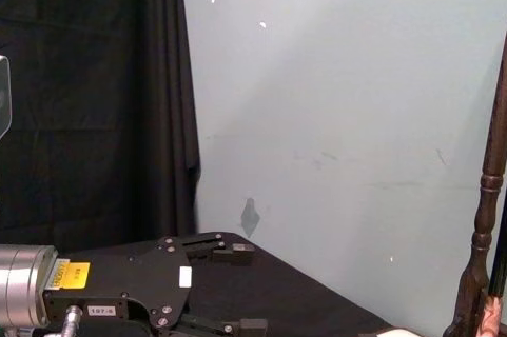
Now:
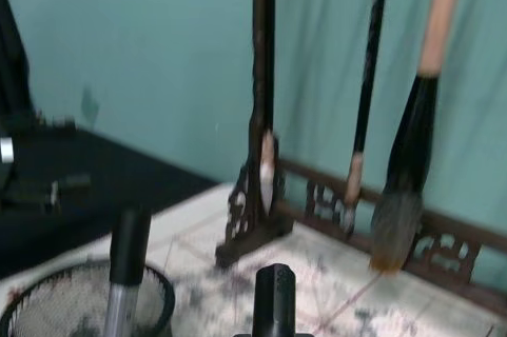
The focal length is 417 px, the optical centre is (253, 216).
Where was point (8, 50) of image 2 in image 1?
[187, 159]
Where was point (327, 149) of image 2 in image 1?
out of view
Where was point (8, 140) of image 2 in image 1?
[188, 266]
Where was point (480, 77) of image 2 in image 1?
out of view
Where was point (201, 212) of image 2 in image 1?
out of view
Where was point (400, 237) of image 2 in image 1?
out of view
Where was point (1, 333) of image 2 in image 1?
out of view
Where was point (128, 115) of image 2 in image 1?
[288, 232]
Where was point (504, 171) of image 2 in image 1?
out of view
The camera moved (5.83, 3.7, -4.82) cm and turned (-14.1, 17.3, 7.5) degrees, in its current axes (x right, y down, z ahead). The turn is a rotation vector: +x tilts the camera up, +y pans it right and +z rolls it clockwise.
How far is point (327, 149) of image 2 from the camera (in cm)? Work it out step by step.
In image 1: out of view, so can't triangulate
Depth by eye ~ 46.7 cm
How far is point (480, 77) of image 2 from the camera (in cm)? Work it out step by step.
In image 1: out of view, so can't triangulate
Depth by eye ~ 33.8 cm
